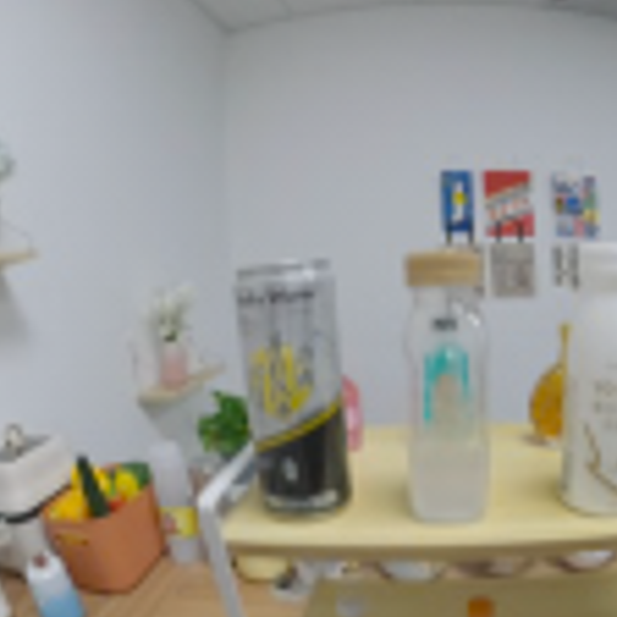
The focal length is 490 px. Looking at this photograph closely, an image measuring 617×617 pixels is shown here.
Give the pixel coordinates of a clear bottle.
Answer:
(448, 388)

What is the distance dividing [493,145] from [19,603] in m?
2.165

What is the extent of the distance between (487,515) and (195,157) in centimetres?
190.1

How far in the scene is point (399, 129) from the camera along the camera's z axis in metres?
1.969

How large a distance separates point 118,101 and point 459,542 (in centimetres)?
156.1

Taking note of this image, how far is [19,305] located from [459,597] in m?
1.057

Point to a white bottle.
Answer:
(608, 382)

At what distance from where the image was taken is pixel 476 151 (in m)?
1.895

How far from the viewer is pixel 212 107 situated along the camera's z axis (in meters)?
2.012

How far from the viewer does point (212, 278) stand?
200.4cm

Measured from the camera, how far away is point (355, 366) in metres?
2.090

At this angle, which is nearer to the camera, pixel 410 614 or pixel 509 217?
pixel 410 614

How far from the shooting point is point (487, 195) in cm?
189.7

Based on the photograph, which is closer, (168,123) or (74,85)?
(74,85)

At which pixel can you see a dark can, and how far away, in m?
(294,388), 0.247 m

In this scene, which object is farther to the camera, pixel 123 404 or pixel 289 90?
pixel 289 90

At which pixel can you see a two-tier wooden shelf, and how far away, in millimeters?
[537,526], 214 millimeters

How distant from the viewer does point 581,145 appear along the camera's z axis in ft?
5.830

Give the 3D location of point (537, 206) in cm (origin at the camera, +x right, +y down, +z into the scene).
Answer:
(93.0, -47.4, 184.9)

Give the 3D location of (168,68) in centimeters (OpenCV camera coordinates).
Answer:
(-56.1, -95.3, 162.7)

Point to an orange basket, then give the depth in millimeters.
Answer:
(107,537), 646 millimeters

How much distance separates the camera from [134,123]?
1.450 m
